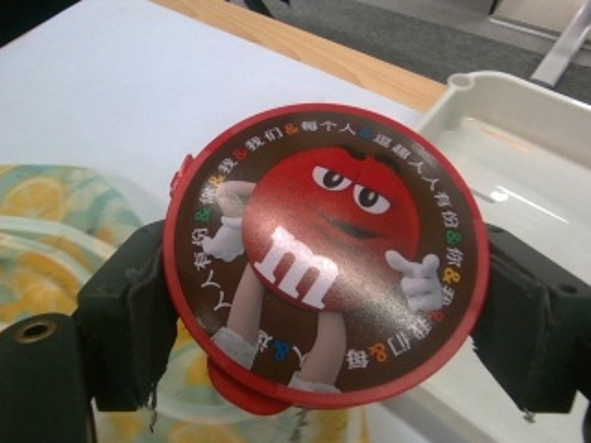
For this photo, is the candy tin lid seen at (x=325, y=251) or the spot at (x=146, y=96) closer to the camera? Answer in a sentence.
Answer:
In the depth comparison of the candy tin lid seen at (x=325, y=251) and the spot at (x=146, y=96), the closer one is the candy tin lid seen at (x=325, y=251).
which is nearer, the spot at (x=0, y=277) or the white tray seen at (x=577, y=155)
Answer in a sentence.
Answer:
Weighing the spot at (x=0, y=277) against the white tray seen at (x=577, y=155) for camera distance, the nearer is the spot at (x=0, y=277).
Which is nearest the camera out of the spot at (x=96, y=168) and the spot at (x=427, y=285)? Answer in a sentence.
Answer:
Weighing the spot at (x=96, y=168) against the spot at (x=427, y=285) for camera distance, the nearer is the spot at (x=427, y=285).
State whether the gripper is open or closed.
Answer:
The gripper is partly open, with its jaws on either side of the round container.
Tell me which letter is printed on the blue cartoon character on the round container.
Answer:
The cartoon character is red rather than blue, and it has a white letter "m" on it.
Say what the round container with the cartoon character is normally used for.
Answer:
It is normally used for holding candy.
